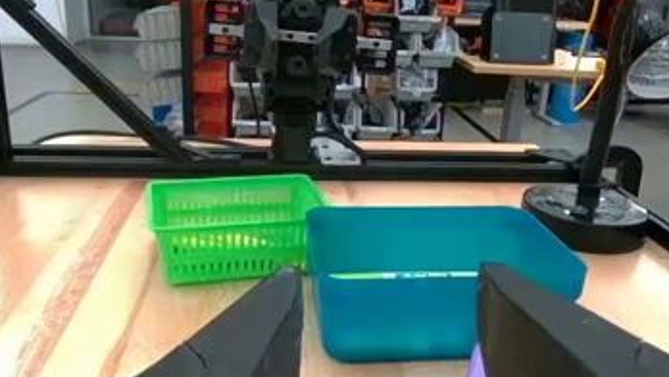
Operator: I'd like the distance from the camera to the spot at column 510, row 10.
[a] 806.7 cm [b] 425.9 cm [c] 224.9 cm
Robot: [c] 224.9 cm
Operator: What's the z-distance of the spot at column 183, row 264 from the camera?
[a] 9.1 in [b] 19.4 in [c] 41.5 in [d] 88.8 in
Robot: [b] 19.4 in
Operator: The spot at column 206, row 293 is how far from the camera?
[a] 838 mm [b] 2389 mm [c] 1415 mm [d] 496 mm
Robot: [d] 496 mm
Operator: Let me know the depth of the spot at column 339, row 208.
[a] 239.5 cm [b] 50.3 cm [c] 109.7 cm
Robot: [b] 50.3 cm
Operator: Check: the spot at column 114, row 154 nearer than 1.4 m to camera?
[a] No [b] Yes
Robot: [b] Yes
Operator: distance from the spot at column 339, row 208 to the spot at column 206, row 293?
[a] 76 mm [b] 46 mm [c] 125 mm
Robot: [c] 125 mm
